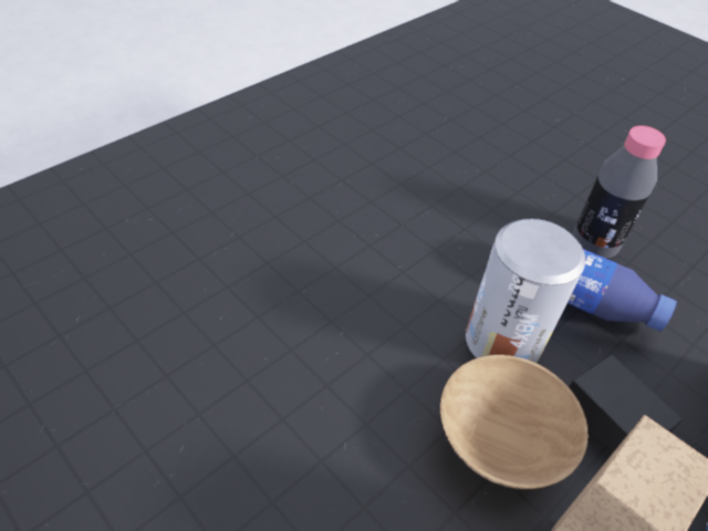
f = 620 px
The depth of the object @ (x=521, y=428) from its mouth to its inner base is 3.6 cm.
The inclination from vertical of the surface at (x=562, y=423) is 39°.
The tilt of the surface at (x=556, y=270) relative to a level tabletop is 2°.
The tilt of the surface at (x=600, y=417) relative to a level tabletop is 90°.
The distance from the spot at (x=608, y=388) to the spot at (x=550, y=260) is 12.1 cm.
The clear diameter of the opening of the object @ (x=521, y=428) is 10.2 cm.
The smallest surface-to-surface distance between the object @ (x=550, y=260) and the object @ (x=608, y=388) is 3.5 cm.
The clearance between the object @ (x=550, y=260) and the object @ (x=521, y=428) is 0.7 cm.
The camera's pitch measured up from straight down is 43°.
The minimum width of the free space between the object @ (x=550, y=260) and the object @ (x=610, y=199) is 12.2 cm.
